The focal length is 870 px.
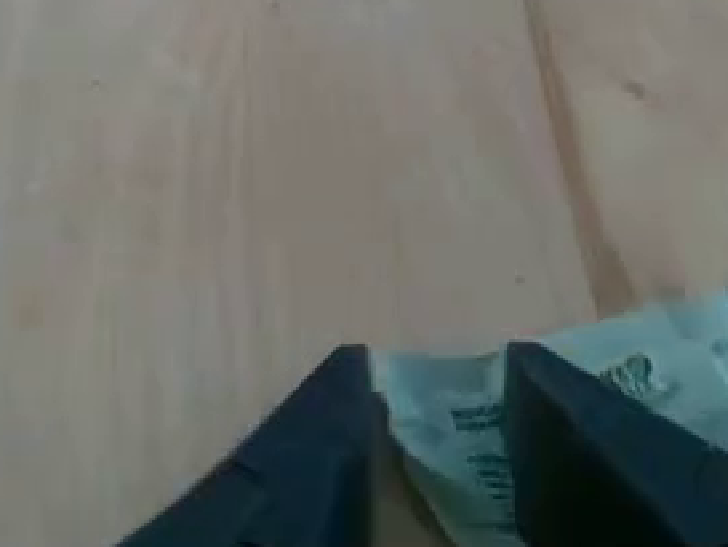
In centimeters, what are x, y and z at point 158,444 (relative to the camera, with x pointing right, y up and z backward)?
(-2.6, -2.1, -10.9)

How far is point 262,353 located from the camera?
11.4cm

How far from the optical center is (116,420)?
0.109 meters

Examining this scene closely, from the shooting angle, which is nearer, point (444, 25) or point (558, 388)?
point (558, 388)

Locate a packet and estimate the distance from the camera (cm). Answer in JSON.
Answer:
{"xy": [454, 457], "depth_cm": 11.0}

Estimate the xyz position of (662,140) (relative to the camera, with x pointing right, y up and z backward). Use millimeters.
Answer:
(46, 21, -134)

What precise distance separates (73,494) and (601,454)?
2.51 inches

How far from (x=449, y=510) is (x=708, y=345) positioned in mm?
42

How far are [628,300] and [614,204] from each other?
15 mm

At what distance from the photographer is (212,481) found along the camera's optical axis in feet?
0.234

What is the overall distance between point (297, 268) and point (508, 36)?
0.054 meters

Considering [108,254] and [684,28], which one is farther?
[684,28]

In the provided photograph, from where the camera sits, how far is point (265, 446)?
77 millimetres

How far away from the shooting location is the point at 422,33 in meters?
0.138

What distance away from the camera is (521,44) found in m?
0.139

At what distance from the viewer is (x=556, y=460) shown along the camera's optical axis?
0.285 ft

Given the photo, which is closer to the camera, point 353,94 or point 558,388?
point 558,388

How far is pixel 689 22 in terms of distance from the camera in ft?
0.474
